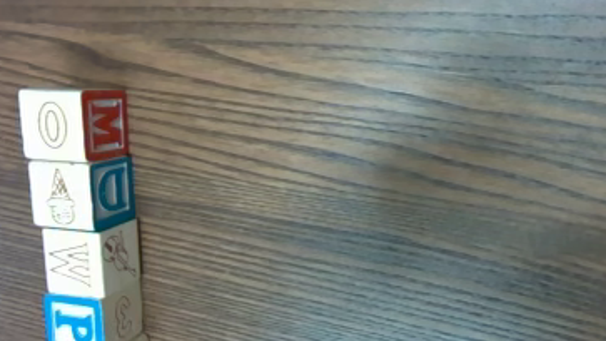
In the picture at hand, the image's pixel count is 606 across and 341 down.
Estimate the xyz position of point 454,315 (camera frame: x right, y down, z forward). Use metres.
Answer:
(0.067, 0.063, 0.230)

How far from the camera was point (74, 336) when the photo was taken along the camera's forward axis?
258 mm

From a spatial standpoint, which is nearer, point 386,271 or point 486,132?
point 486,132

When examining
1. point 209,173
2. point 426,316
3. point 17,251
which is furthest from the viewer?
point 17,251

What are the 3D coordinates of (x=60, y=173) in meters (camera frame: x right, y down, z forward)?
(-0.102, 0.001, 0.244)

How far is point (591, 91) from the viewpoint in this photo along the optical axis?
0.198 meters

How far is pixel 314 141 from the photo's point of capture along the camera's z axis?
0.237 metres

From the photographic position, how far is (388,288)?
238 mm

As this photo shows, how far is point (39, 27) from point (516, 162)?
0.744 feet

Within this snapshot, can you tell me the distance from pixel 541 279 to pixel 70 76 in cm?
23.3

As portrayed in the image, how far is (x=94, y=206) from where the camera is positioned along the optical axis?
0.245m

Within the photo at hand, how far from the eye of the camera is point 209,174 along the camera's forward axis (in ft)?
0.841

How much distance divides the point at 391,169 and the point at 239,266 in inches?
3.41

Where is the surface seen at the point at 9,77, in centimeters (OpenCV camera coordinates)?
(-14.1, -4.5, 28.2)

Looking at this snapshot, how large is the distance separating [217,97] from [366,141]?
7.0 centimetres

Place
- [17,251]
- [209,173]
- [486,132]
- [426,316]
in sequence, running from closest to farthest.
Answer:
1. [486,132]
2. [426,316]
3. [209,173]
4. [17,251]

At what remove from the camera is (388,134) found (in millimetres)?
227

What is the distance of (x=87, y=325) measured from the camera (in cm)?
25.4

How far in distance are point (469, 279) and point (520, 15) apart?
0.362 ft

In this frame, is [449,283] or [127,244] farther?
[127,244]

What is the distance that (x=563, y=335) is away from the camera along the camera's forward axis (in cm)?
21.6

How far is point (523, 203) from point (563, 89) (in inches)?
1.89
